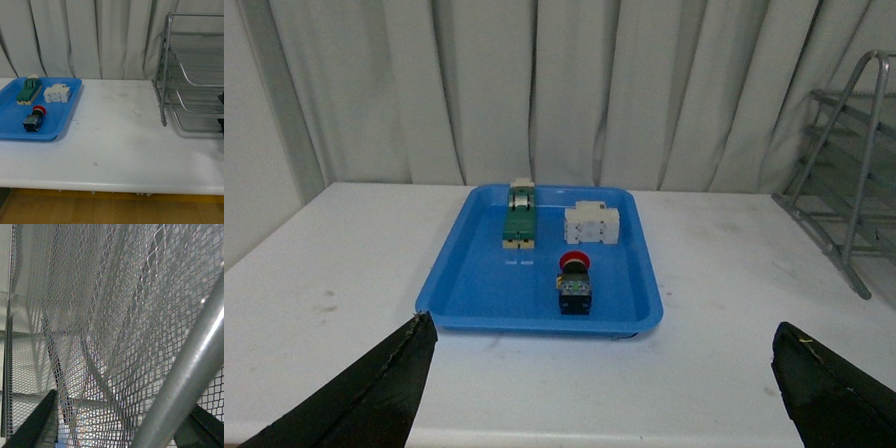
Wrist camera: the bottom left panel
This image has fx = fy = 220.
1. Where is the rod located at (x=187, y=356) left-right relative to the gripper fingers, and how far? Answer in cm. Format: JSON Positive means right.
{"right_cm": 2.8}
